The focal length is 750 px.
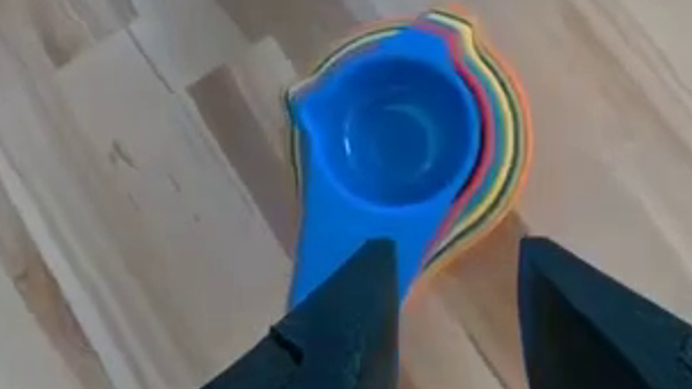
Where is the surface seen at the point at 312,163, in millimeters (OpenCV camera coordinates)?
(-10, -10, 240)

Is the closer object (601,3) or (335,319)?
(335,319)

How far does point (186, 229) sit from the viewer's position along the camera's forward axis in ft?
1.043

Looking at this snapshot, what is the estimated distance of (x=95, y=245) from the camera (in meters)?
0.322

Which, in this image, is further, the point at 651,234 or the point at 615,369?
the point at 651,234

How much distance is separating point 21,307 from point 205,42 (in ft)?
0.446

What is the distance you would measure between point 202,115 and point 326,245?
0.371ft

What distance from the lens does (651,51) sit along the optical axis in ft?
0.979

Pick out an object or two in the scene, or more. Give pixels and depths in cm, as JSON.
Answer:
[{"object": "blue cup", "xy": [392, 140], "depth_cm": 24.9}]

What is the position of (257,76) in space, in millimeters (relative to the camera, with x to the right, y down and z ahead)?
(-37, -51, 320)

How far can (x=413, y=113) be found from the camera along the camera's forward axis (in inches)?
9.71

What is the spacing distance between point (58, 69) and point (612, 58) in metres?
0.240

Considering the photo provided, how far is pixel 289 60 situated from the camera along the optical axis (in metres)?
0.319

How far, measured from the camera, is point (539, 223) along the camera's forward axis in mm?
298

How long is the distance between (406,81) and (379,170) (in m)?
0.031

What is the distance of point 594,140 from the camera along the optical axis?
29.8 cm

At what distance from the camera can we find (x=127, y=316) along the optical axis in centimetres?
31.8

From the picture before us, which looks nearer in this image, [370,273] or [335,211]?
[370,273]
